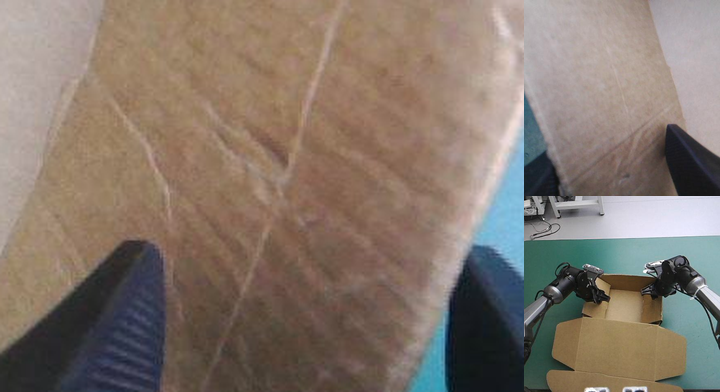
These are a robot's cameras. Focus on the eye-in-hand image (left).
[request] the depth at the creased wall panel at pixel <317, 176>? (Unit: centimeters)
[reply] 11.0
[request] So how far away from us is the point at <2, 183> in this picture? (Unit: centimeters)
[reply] 20.6
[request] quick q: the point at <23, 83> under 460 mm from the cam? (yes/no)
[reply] Yes
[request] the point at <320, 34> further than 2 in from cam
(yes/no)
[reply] Yes
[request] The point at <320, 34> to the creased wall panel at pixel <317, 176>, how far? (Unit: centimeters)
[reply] 2.0
